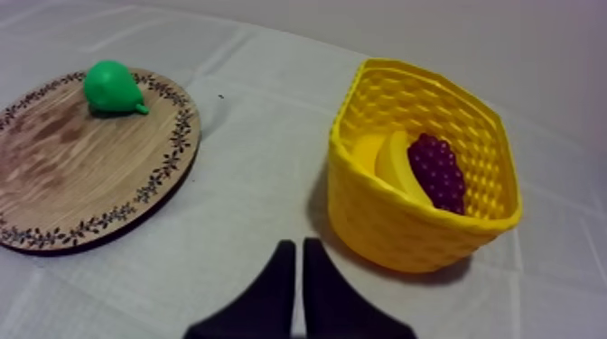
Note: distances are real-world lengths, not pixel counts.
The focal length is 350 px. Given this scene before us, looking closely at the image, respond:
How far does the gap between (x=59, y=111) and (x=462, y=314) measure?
1.718 ft

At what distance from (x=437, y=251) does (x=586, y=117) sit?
1.896 ft

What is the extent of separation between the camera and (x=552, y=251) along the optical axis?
0.373 m

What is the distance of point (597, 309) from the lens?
1.040 feet

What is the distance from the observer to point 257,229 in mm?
314

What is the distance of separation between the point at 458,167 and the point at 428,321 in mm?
193

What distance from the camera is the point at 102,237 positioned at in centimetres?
25.9

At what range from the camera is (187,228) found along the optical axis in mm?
298

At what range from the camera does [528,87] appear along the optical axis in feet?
1.853

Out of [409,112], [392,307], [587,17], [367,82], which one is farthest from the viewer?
[587,17]

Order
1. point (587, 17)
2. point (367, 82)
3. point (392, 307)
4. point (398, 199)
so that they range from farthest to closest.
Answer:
1. point (587, 17)
2. point (367, 82)
3. point (392, 307)
4. point (398, 199)

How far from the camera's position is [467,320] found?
0.943 ft

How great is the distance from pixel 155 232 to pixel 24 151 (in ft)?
0.704

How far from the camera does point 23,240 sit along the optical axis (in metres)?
0.233

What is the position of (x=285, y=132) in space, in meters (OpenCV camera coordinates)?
(-0.033, -0.046, 0.418)

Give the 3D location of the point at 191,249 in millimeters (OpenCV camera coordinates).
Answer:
(-104, 68, 284)

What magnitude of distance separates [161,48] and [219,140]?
24.5 cm

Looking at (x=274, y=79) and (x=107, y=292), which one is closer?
(x=107, y=292)

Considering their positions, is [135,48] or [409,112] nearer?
[409,112]

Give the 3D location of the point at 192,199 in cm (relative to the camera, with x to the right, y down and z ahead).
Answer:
(-11.5, 2.8, 32.1)

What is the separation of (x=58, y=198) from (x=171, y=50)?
0.313 meters

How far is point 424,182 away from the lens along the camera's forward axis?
0.358m
